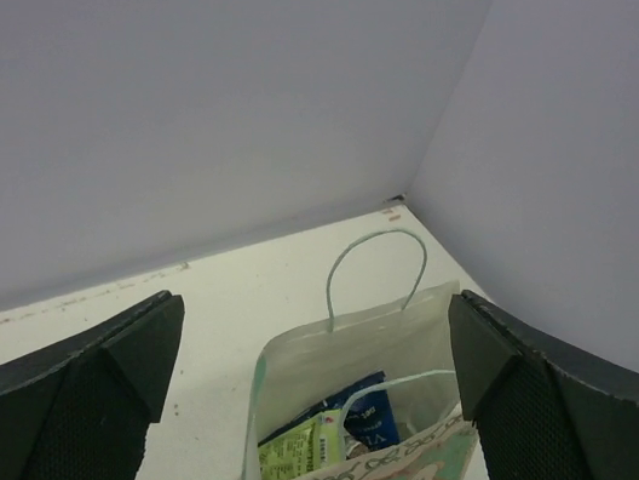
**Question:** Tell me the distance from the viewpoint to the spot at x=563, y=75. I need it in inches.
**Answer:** 26.4

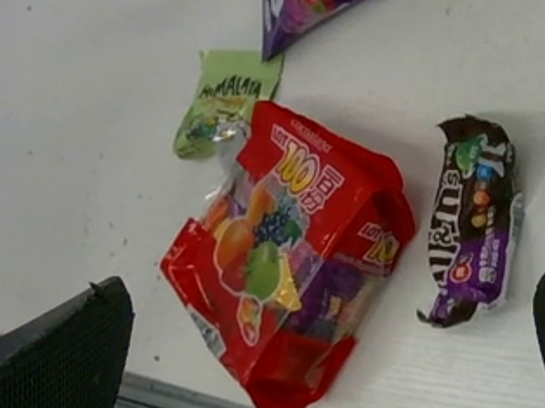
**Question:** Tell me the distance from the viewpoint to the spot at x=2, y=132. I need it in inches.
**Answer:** 31.2

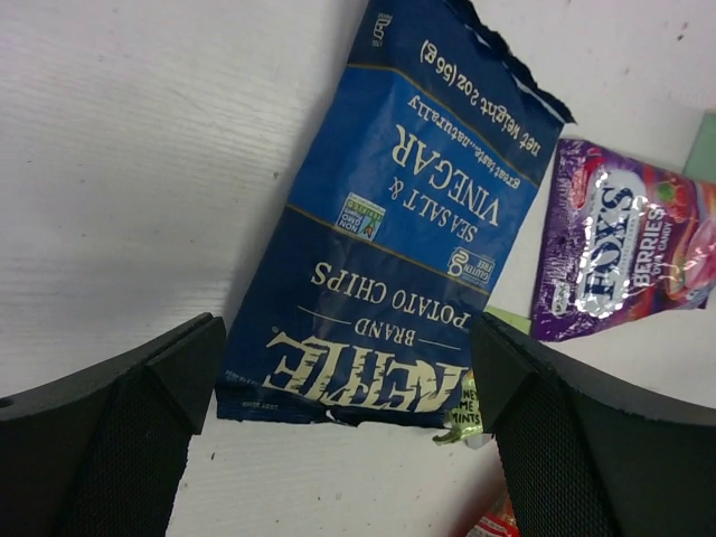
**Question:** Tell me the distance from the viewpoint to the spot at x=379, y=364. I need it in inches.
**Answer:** 8.4

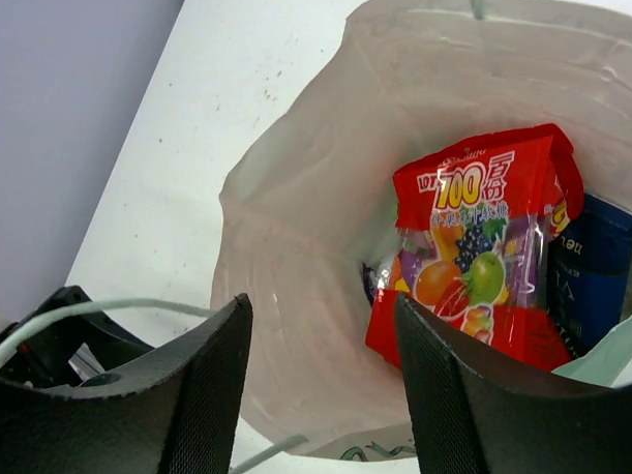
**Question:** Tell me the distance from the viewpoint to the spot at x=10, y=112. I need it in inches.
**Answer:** 25.6

